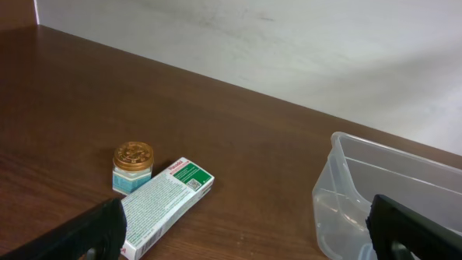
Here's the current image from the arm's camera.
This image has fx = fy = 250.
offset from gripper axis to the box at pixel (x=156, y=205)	Left by 0.091 m / down by 0.112 m.
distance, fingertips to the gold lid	0.210 m.
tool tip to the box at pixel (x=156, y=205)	0.185 m.
